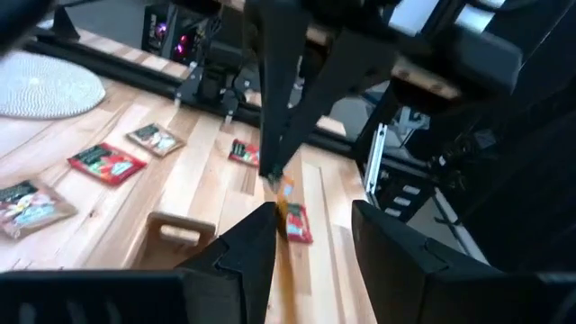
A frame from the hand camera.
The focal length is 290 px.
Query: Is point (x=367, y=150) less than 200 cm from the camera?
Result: Yes
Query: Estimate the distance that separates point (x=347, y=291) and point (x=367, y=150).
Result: 36.5 cm
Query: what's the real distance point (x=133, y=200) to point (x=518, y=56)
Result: 40.4 cm
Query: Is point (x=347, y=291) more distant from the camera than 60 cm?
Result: No
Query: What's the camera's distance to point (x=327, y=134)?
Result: 71.3 cm
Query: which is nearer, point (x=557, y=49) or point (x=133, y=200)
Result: Point (x=133, y=200)
